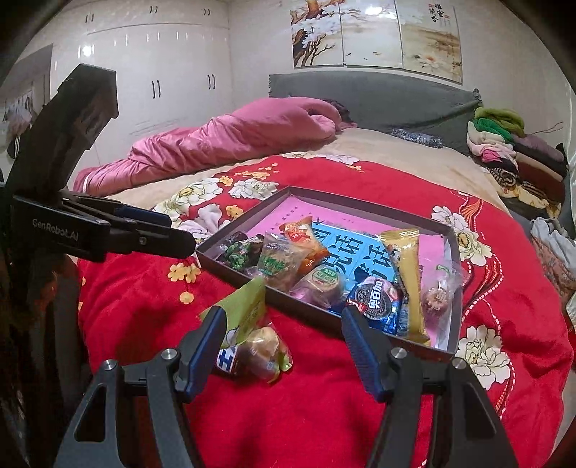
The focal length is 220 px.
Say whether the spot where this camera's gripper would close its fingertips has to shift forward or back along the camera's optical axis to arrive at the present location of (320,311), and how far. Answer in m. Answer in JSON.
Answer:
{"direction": "forward", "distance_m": 0.052}

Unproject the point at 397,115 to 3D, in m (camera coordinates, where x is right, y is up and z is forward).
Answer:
(0.979, 1.202, 1.483)

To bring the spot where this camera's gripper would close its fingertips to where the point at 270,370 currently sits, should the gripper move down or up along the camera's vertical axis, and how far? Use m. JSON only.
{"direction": "down", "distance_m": 0.061}

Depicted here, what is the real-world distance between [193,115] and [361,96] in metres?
1.874

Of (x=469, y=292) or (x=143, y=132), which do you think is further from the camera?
(x=143, y=132)

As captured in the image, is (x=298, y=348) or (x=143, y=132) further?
(x=143, y=132)

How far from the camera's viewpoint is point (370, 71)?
1.448m

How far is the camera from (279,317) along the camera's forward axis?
0.205 m

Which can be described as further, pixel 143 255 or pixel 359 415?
pixel 143 255

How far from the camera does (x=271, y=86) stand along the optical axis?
6.561 feet

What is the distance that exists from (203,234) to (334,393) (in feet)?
1.034

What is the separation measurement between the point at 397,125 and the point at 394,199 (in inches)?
65.56

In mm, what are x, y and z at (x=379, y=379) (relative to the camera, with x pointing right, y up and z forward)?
(34, -46, 64)

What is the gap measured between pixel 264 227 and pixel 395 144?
1.130 m

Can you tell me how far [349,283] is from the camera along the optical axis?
0.705ft

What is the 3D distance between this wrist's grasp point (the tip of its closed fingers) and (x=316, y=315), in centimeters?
6.7

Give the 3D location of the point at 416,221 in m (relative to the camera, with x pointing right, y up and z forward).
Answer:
(0.206, 0.049, 0.303)

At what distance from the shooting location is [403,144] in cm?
110.0

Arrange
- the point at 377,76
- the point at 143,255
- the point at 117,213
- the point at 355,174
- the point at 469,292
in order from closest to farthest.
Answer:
1. the point at 117,213
2. the point at 469,292
3. the point at 143,255
4. the point at 355,174
5. the point at 377,76

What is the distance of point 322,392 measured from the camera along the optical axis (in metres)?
0.150

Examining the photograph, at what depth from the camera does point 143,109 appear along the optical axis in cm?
158.0

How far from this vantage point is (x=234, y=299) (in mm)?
165

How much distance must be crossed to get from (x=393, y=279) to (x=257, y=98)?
285.7 centimetres

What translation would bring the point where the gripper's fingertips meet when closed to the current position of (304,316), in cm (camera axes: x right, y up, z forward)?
(1.6, -2.3, 6.8)

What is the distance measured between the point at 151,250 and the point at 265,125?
2.548 ft

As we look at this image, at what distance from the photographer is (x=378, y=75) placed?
1428 mm

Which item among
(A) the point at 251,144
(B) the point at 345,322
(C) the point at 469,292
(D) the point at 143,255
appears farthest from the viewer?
(A) the point at 251,144
